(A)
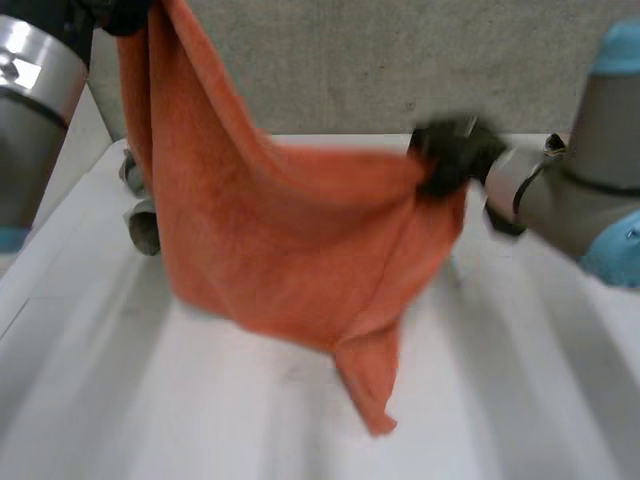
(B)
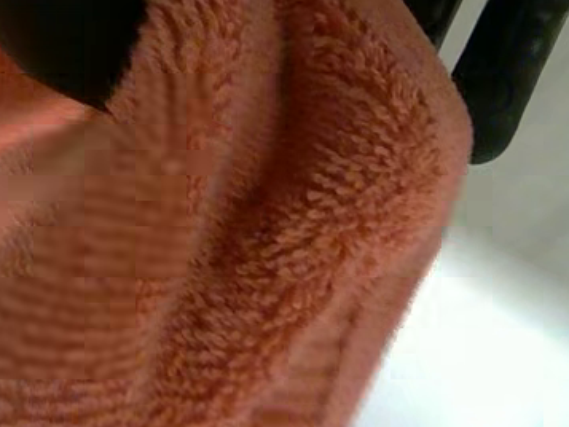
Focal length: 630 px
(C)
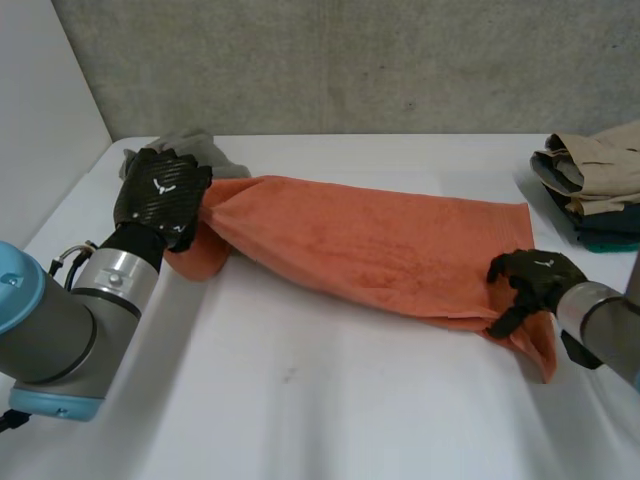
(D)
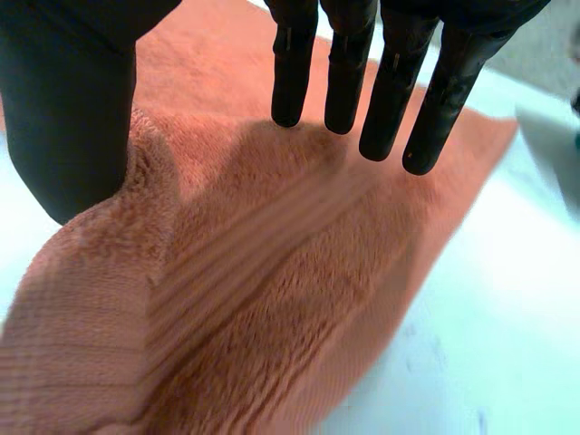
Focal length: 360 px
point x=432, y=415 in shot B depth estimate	35 centimetres
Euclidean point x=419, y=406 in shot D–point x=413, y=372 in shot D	1 centimetre
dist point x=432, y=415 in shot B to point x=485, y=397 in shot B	5 centimetres
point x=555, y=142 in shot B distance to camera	57 centimetres
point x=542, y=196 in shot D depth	25 centimetres
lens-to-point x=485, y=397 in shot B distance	38 centimetres
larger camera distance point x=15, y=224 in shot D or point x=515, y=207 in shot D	point x=515, y=207 in shot D
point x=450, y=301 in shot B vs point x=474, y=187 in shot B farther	point x=474, y=187 in shot B
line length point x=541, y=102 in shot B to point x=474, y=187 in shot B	11 centimetres
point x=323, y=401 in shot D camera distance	10 centimetres
